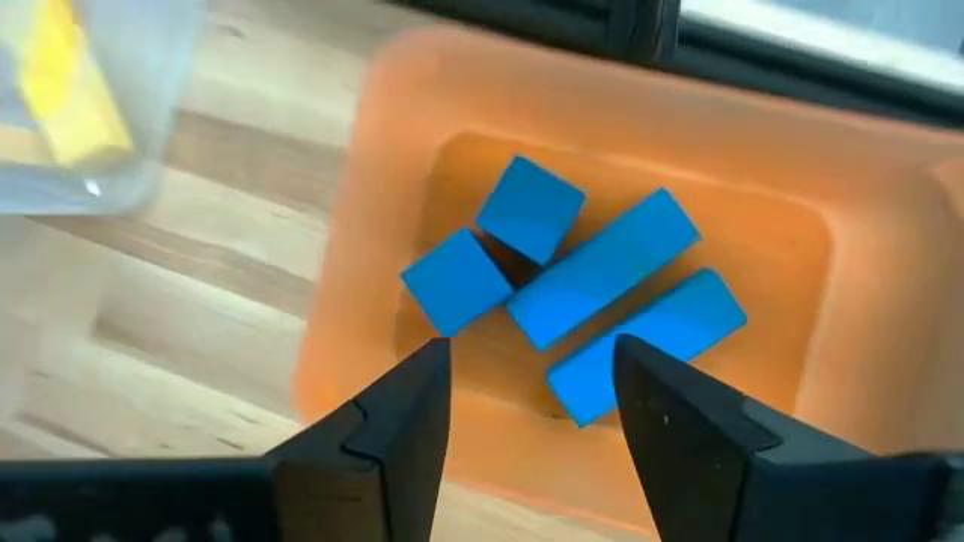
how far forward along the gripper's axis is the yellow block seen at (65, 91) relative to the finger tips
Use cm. 12.5
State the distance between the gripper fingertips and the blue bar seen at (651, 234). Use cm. 10.2
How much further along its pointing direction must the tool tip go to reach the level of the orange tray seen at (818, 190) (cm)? 10.2
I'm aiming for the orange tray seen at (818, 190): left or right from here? right
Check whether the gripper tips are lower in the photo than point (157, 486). no
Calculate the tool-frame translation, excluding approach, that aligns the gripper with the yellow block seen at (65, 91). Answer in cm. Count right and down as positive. -19.3, -5.5
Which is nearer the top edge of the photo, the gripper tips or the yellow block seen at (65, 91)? the yellow block seen at (65, 91)
